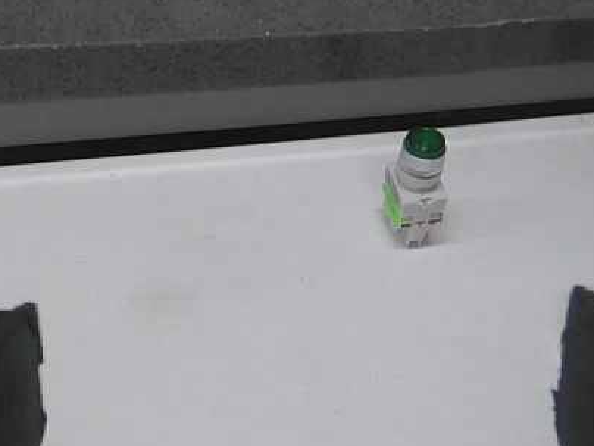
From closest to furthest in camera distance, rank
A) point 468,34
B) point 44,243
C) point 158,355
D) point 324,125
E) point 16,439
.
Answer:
point 16,439 → point 158,355 → point 44,243 → point 468,34 → point 324,125

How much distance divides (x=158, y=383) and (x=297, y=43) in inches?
8.88

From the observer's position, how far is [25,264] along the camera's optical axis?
434 millimetres

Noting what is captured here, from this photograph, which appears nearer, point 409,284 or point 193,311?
point 193,311

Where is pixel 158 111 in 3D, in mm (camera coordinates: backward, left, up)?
(-495, 96, 77)

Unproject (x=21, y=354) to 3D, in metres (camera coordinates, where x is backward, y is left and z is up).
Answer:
(-0.093, 0.035, -0.017)

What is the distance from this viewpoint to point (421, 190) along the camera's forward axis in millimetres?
436

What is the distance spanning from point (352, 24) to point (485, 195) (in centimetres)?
15.4

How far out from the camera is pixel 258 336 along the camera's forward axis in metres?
0.42

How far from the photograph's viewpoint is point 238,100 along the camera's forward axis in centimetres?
50.5

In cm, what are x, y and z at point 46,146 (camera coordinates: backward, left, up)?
(-49.7, 17.3, 5.3)

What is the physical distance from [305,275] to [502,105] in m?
0.23

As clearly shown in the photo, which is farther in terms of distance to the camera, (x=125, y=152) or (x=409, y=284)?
(x=125, y=152)

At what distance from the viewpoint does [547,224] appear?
1.636ft

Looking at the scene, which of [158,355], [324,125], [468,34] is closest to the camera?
[158,355]

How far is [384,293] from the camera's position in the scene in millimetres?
445

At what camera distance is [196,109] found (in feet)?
1.65

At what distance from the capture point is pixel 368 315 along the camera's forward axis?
1.420ft

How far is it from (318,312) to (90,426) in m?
0.14

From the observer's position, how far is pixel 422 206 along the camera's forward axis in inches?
17.27

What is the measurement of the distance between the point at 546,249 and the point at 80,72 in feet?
1.05

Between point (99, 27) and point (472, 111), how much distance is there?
0.952ft

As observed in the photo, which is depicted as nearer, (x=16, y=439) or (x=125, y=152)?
(x=16, y=439)
